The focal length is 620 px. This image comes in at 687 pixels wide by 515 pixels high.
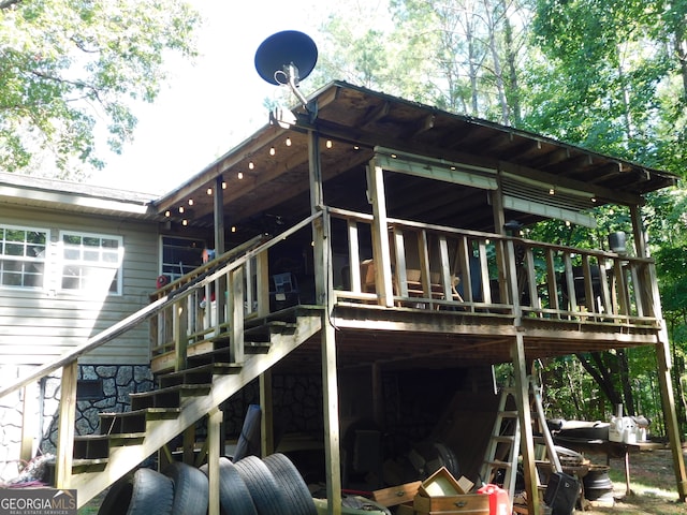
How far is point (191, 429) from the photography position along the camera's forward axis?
22.1 feet

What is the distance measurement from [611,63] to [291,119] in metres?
12.5

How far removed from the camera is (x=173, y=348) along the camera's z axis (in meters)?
8.37

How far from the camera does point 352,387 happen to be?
36.9 ft

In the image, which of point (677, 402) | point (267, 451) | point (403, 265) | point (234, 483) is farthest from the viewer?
point (677, 402)

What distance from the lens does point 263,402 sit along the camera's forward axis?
311 inches

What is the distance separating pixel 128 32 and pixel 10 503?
1626cm

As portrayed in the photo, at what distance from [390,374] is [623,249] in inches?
190

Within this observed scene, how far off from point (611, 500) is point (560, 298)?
5.36 meters

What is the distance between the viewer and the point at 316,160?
20.8ft

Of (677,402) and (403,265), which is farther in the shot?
(677,402)

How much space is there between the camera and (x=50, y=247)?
8945 millimetres

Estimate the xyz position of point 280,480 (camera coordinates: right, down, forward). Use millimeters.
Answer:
(-572, 2030, 5641)

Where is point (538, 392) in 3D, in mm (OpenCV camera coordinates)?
(2530, 1749, 8039)

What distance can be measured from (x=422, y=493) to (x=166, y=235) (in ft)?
19.1

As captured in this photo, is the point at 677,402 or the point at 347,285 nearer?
the point at 347,285

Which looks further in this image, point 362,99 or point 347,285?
point 347,285

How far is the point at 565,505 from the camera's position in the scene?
22.8 ft

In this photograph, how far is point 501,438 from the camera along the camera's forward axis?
24.8 ft

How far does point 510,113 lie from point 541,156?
1473cm

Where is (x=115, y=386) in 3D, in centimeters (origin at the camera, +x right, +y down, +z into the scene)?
(-332, 188, 902)

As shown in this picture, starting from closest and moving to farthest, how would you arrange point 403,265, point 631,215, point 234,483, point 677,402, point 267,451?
point 234,483
point 403,265
point 267,451
point 631,215
point 677,402

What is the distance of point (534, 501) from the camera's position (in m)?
6.91
